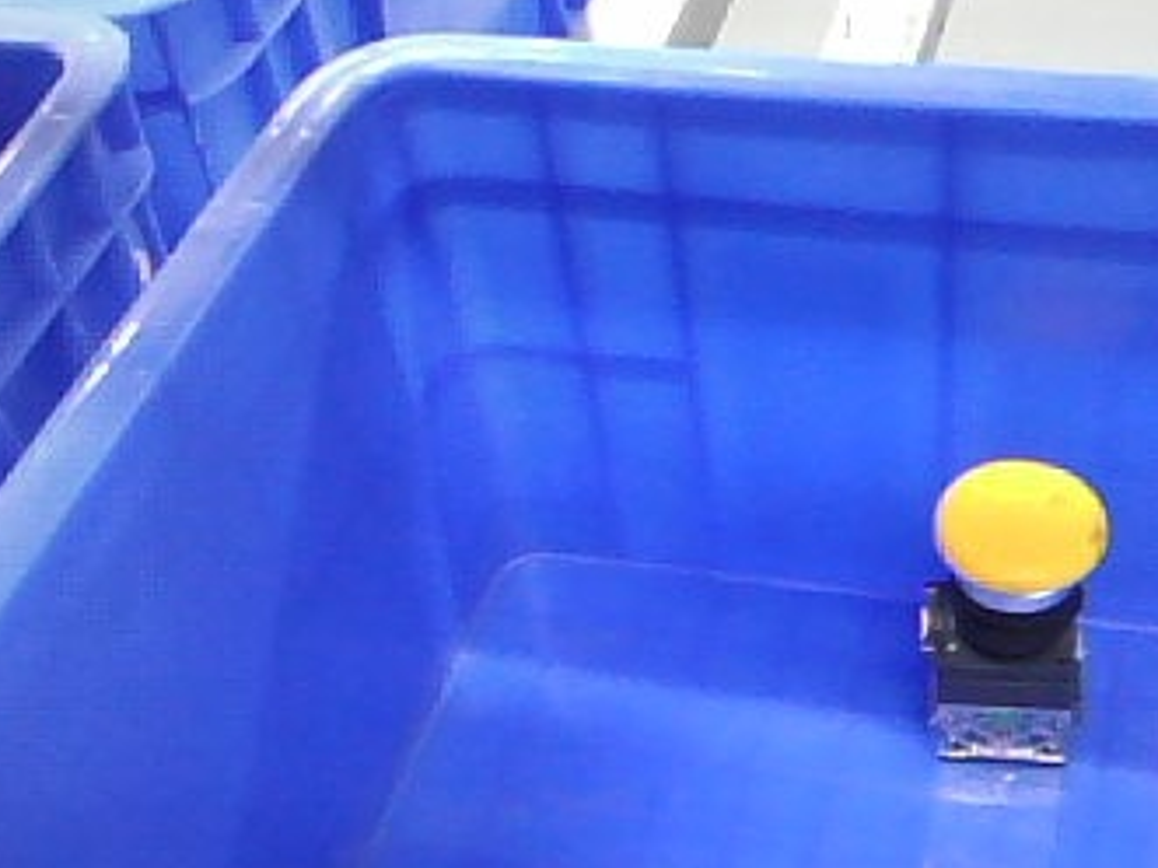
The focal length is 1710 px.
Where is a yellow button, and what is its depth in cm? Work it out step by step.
Pixel: (1016, 523)
Edge pixels: (935, 526), (1107, 526)
Size in the image = 1107 - 935 = 172 px
Real size ~ 3.6 cm
Distance from the camera = focal length * real size / size in the image = 1710 * 3.6 / 172 = 35.8 cm
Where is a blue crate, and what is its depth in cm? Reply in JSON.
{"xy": [428, 638], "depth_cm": 44.3}
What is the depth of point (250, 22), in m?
0.432
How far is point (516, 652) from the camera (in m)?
0.458
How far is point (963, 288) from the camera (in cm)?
37.3
